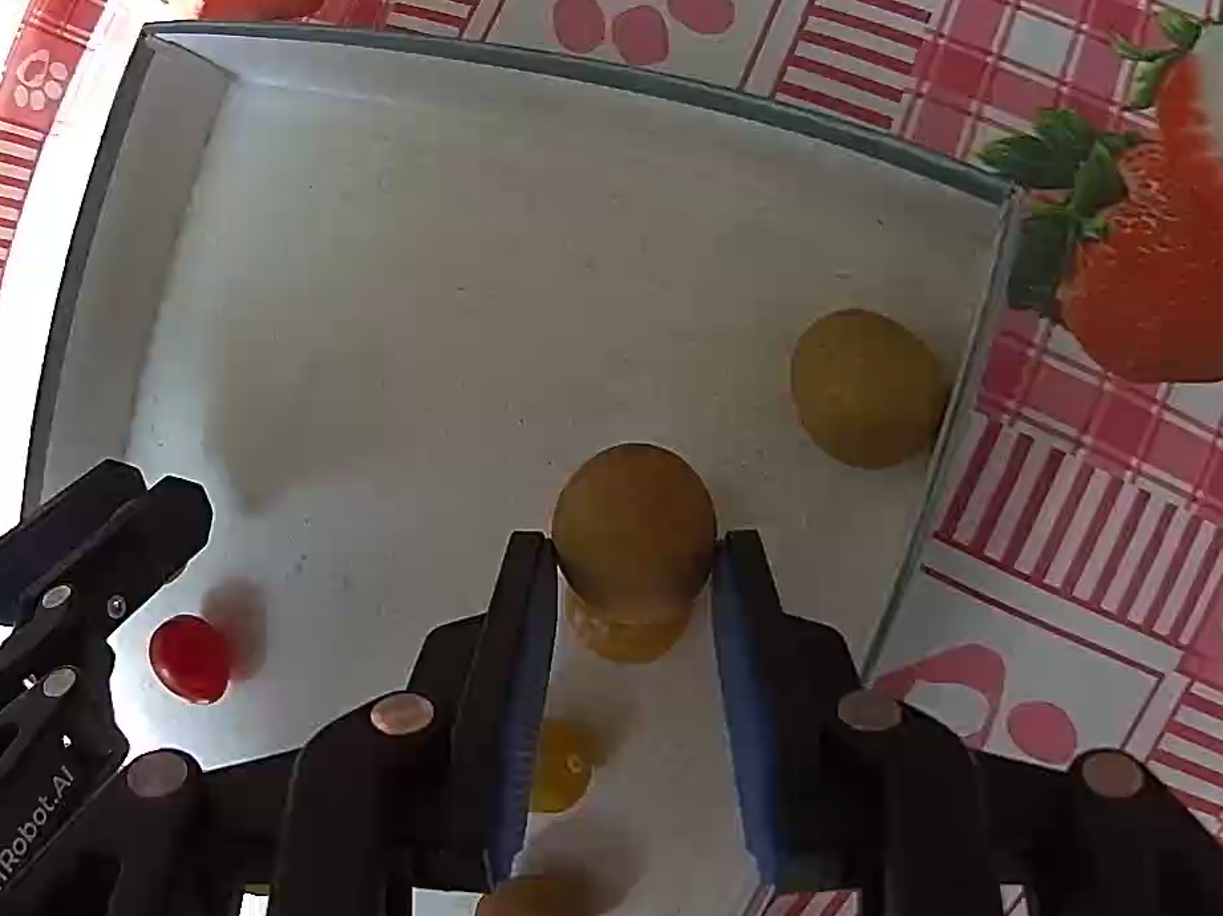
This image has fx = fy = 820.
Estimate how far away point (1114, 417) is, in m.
0.131
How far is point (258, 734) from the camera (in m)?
0.184
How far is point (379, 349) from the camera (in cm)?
17.9
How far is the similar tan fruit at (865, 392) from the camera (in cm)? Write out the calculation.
Real span ≈ 2.6 cm
Endpoints: (841, 464), (890, 318)
Span in the image = √((890 - 841)² + (464 - 318)²) = 154 px
Depth = focal length · real span / span in the image = 820 · 2.6 / 154 = 13.8 cm
